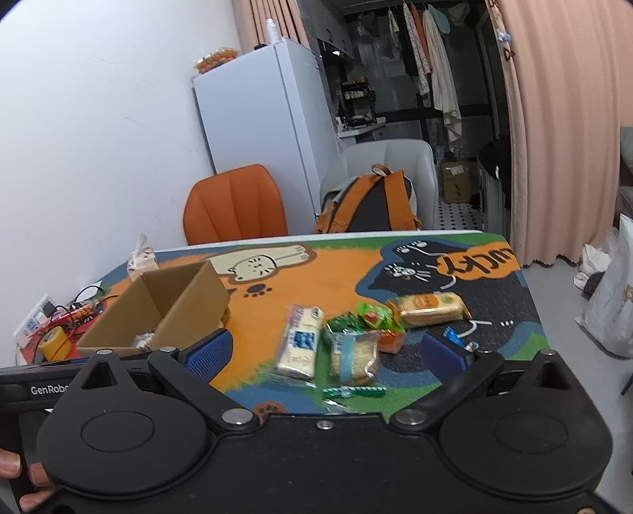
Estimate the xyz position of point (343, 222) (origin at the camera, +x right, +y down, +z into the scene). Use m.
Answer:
(0.064, -0.123, 0.934)

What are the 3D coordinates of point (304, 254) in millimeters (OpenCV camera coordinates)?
(-40, -12, 626)

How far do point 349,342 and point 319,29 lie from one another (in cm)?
228.7

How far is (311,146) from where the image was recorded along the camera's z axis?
3.993 ft

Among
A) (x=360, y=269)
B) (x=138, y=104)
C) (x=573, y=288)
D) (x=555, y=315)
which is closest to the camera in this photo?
(x=360, y=269)

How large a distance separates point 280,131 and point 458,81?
8.229 feet

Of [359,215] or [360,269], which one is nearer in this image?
[360,269]

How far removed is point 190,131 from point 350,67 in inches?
96.64

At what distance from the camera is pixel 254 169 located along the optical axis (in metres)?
1.27

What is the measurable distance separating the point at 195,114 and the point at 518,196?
176.3 centimetres

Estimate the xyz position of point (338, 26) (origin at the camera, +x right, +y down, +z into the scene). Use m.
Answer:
(0.145, -2.254, 2.191)

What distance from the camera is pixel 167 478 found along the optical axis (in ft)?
0.11

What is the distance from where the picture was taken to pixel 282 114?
1.17 meters

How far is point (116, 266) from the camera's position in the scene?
920 mm

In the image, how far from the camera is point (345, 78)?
2890 millimetres

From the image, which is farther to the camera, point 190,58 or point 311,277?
point 190,58

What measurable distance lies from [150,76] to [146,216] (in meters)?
0.66

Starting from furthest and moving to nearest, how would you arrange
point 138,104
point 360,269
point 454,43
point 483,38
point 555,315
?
point 454,43
point 483,38
point 555,315
point 138,104
point 360,269

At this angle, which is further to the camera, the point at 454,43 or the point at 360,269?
the point at 454,43

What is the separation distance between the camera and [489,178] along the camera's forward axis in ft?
5.12

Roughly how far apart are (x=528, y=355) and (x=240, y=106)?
138.4cm

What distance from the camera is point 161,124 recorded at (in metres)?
1.08

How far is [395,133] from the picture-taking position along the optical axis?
3.02 m
